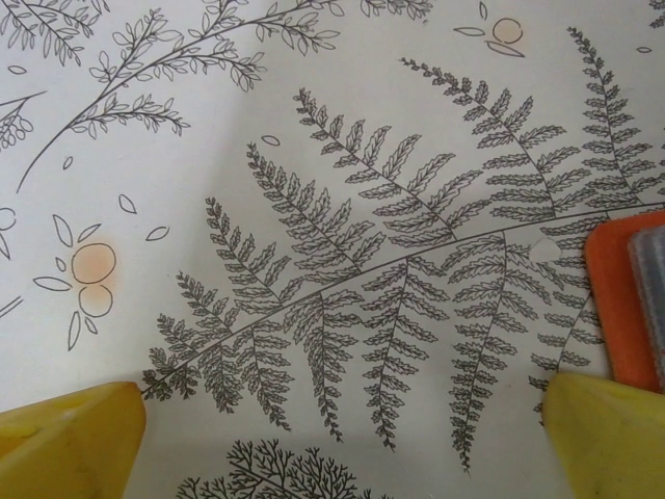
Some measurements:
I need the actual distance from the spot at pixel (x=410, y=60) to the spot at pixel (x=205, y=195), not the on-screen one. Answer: 6.5cm
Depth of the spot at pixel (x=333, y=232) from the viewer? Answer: 10.3cm
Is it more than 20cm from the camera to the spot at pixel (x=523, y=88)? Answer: No
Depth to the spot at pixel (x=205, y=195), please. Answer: 10.8cm
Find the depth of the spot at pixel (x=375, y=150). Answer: 10.5cm
